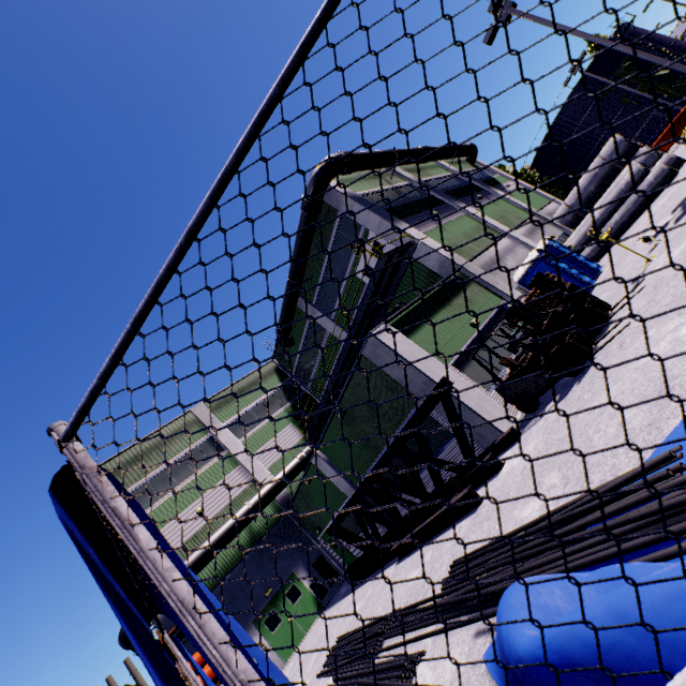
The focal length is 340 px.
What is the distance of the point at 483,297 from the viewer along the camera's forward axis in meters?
15.4

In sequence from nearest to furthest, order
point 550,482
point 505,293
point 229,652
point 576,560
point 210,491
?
point 229,652, point 576,560, point 550,482, point 505,293, point 210,491

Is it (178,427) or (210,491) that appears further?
(178,427)

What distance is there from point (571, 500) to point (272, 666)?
4803 millimetres

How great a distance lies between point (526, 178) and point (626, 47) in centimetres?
4251

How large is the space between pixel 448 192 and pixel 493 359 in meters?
17.4

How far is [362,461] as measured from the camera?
48.2 ft

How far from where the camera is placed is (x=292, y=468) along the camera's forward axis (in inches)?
886

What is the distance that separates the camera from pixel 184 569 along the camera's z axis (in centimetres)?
153

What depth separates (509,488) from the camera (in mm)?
7141

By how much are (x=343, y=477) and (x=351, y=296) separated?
1095 centimetres

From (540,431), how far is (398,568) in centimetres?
640

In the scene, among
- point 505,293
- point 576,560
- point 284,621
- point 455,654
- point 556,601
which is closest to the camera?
point 556,601

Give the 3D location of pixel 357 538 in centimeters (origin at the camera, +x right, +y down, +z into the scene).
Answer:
(65, 881, 1545)

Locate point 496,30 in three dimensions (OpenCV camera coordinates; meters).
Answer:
(6.77, -13.75, 15.09)

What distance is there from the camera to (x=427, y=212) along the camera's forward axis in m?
21.0

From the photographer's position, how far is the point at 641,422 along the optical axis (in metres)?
4.59

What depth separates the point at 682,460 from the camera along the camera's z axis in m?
3.42

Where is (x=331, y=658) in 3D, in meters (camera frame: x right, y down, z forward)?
(-0.32, 9.10, 9.89)

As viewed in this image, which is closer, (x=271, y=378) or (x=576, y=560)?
(x=576, y=560)

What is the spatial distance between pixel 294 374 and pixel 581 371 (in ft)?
77.1

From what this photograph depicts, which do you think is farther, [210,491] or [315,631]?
[210,491]

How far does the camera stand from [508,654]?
289cm
